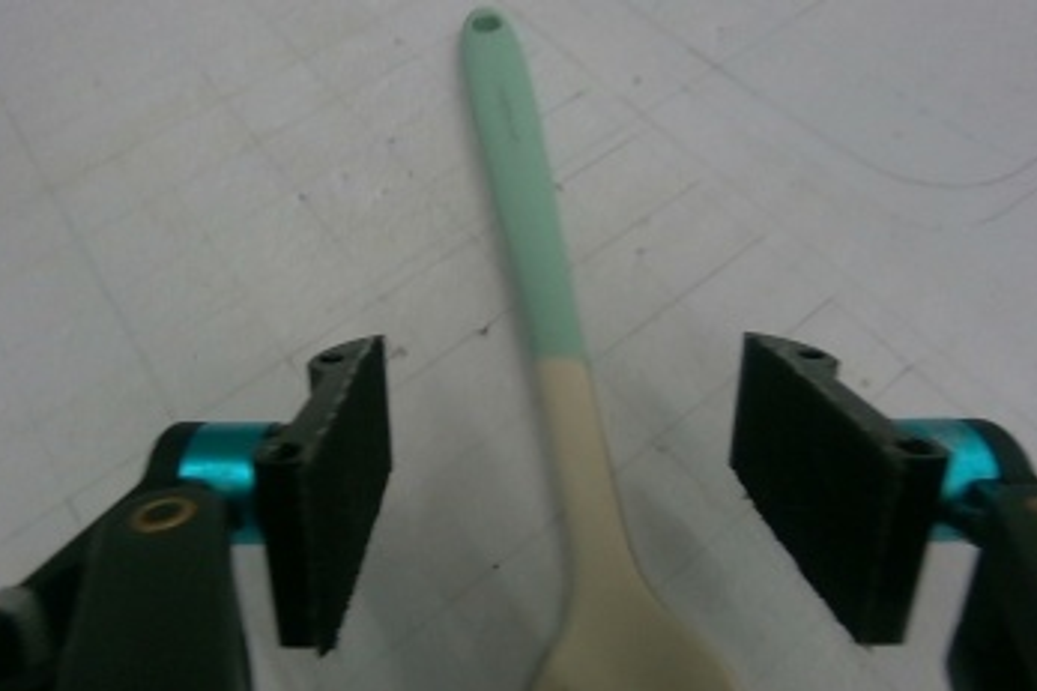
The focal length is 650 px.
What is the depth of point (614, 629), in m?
0.105
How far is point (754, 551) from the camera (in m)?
0.110
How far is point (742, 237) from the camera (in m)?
0.140
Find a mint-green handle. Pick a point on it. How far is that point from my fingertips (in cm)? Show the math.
Where the fingertips would meet: pixel (547, 395), depth ≈ 11.2 cm
Mint-green handle: pixel (497, 82), depth ≈ 16.5 cm
Forward = object depth − fingertip depth = 16.5 − 11.2 = 5.3 cm
Right of the fingertips ≈ -0.8 cm
Down from the fingertips ≈ -7.7 cm
Total distance = √(forward² + right² + down²) = √(5.3² + (-0.8)² + (-7.7)²) = 9.4 cm
